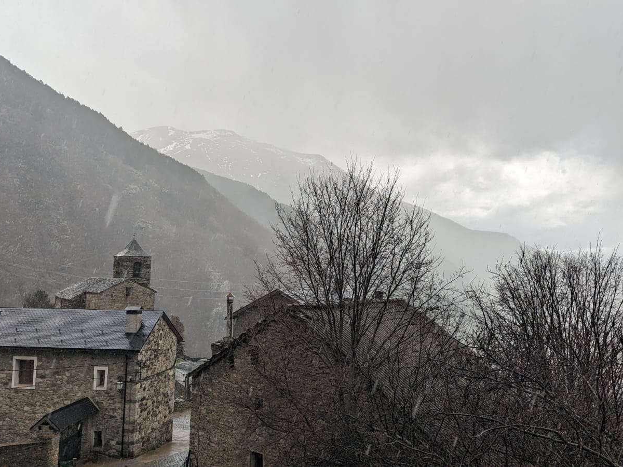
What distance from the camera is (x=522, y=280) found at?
16694mm

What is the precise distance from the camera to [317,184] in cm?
1423

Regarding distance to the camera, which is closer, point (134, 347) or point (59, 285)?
point (134, 347)

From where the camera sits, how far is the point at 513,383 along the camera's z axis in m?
5.32

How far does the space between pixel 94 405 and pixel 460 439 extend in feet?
56.8

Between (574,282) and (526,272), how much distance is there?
5.46 feet

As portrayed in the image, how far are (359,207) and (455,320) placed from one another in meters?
7.12

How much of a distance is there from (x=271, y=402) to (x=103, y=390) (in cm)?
1040

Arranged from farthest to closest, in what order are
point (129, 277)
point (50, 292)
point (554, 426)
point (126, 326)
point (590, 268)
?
point (50, 292) > point (129, 277) > point (126, 326) > point (590, 268) > point (554, 426)

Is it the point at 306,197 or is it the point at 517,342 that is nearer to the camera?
the point at 517,342

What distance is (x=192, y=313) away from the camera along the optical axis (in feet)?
248

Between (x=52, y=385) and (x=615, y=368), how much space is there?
2021 centimetres

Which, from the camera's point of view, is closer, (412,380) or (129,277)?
(412,380)

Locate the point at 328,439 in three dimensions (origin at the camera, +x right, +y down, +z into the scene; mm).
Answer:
(366, 4414, 9760)

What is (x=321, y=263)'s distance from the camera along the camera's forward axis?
12.3 metres

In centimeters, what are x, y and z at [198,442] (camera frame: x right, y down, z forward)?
(-372, 689, 1477)

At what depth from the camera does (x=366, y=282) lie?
11698 mm

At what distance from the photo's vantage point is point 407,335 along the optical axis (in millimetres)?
15903

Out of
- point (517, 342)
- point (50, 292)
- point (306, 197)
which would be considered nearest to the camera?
point (517, 342)

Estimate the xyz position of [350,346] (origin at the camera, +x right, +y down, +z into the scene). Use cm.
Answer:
(97, 284, 1141)

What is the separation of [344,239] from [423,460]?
5983 millimetres

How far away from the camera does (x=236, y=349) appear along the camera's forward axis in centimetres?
1413

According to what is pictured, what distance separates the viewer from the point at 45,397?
749 inches
